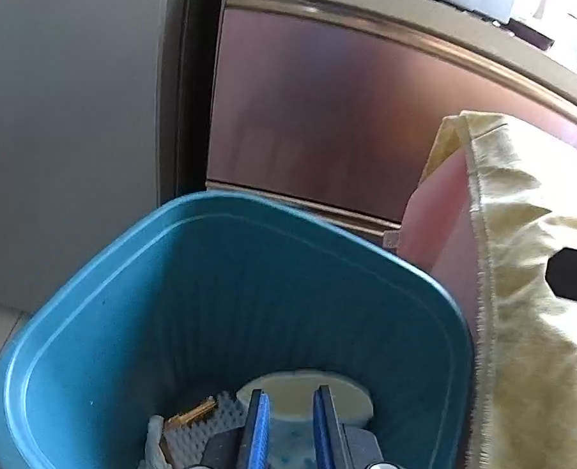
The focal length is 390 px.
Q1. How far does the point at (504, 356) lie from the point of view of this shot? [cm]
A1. 14.4 centimeters

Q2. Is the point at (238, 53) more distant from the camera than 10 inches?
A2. yes

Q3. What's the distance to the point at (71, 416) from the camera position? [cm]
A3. 16.9 centimeters

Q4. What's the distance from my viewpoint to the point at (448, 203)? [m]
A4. 0.392 meters

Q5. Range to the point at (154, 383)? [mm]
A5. 260 millimeters

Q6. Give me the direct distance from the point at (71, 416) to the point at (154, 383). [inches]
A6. 3.7 inches

